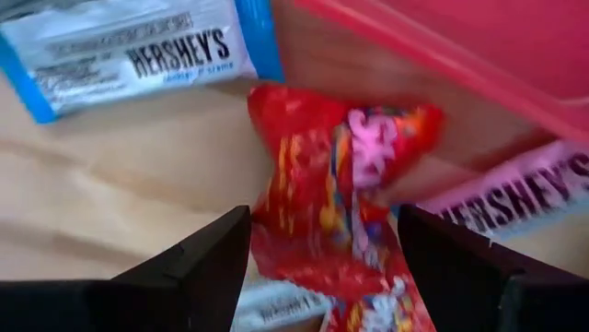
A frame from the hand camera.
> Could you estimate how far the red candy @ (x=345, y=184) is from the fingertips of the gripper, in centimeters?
About 2.0cm
